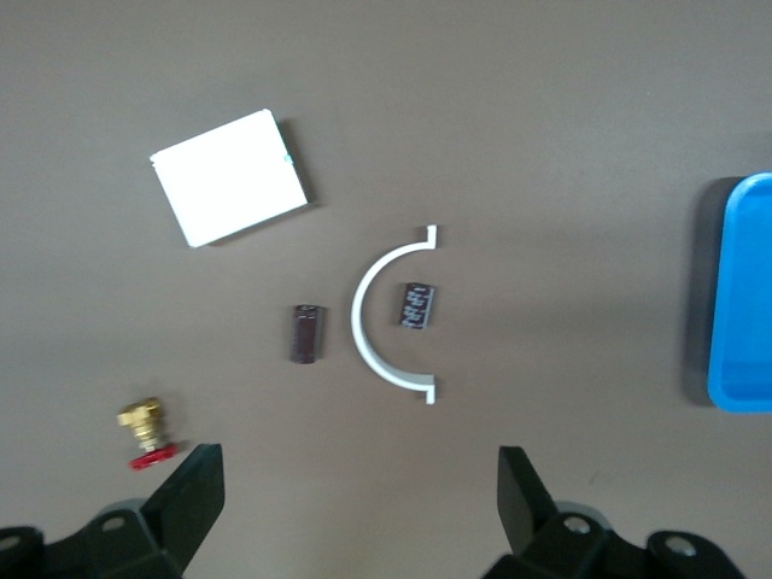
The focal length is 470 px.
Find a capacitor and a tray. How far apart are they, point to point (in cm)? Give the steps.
Capacitor: pixel (416, 303), depth ≈ 50.7 cm
Tray: pixel (740, 300), depth ≈ 52.7 cm
Offset in the image plane ≈ 37.0 cm
Depth offset = 52.7 − 50.7 = 2.0 cm
Distance = √(offset in the image plane² + depth offset²) = √(37.0² + 2.0²) = 37.1 cm
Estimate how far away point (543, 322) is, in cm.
53.6
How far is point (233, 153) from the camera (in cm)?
46.7
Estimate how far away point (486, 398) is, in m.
0.553
